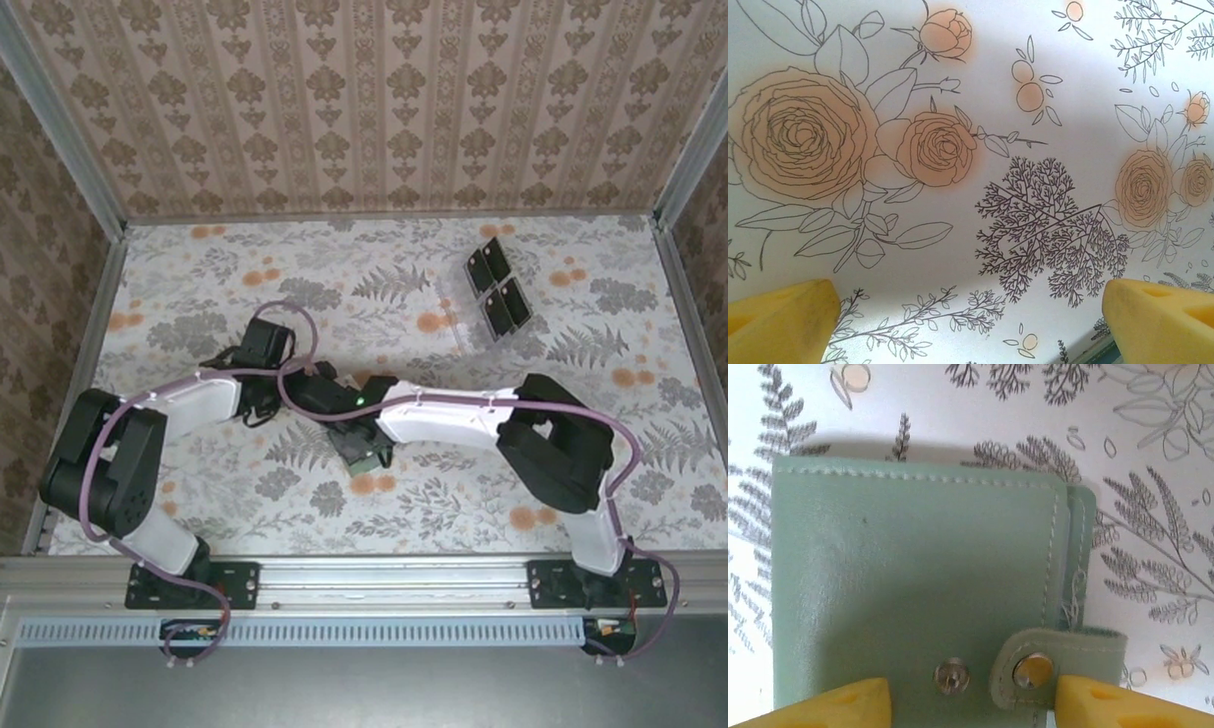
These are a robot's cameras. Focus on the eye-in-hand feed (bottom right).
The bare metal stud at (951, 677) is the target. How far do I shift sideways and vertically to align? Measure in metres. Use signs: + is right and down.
-0.006, -0.001
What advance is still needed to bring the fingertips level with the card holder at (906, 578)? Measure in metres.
0.013
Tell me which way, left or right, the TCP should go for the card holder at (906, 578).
left
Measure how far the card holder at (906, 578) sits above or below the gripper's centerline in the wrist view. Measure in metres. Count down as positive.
-0.025
